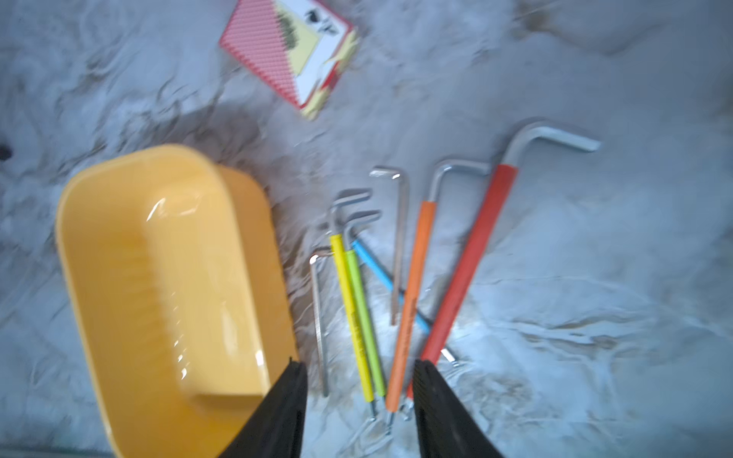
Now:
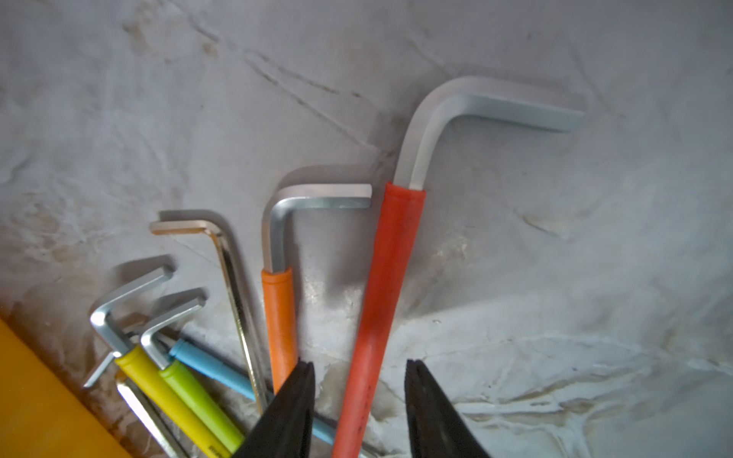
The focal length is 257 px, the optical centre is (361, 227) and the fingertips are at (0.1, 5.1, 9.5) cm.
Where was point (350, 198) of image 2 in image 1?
[478, 168]
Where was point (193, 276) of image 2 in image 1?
[378, 202]
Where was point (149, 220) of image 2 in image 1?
[368, 169]
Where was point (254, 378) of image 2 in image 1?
[392, 275]
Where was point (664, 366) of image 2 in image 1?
[667, 318]
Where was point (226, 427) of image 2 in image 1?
[363, 305]
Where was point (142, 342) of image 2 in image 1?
[345, 231]
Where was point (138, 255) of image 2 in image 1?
[354, 186]
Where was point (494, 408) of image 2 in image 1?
[543, 332]
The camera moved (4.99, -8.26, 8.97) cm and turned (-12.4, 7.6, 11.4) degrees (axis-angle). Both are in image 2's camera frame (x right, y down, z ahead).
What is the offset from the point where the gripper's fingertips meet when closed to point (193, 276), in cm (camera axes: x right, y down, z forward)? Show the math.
In image 1: (378, 202)
Lens distortion: small
Corrected for the turn = (378, 202) rotated by (12.4, -7.6, -11.4) degrees = (333, 144)
Parallax in x = 333 − 193 = 140 px
Pixels from centre = 333 − 361 = -28 px
Depth = (focal length × move right − pixels from centre × move ahead) / parallax = (257 × 4.99 − (-28) × 8.97) / 140 = (1282.43 − (-251.16)) / 140 = 1533.59 / 140 = 11.0 cm
Right of the camera ≈ -7.2 cm
Down from the camera ≈ 1.9 cm
Offset = (right, down, depth) − fingertips = (-7.2, 1.9, 11.0) − (0.1, 5.1, 9.5) = (-7.3, -3.2, 1.5) cm
Would the fingertips close on that exact spot? no
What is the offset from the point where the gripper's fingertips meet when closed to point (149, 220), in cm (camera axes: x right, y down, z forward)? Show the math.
In image 1: (368, 169)
Lens distortion: small
Corrected for the turn = (368, 169) rotated by (12.4, -7.6, -11.4) degrees = (315, 109)
Parallax in x = 315 − 149 = 166 px
Pixels from centre = 315 − 361 = -46 px
Depth = (focal length × move right − pixels from centre × move ahead) / parallax = (257 × 4.99 − (-46) × 8.97) / 166 = (1282.43 − (-412.62)) / 166 = 1695.05 / 166 = 10.2 cm
Right of the camera = (x − centre x) × depth / focal length = (149 − 361) × 10.2 / 257 = -8.4 cm
Down from the camera = (y − centre y) × depth / focal length = (220 − 227) × 10.2 / 257 = -0.3 cm
Offset = (right, down, depth) − fingertips = (-8.4, -0.3, 10.2) − (0.1, 5.1, 9.5) = (-8.5, -5.4, 0.7) cm
Would the fingertips close on that exact spot? no
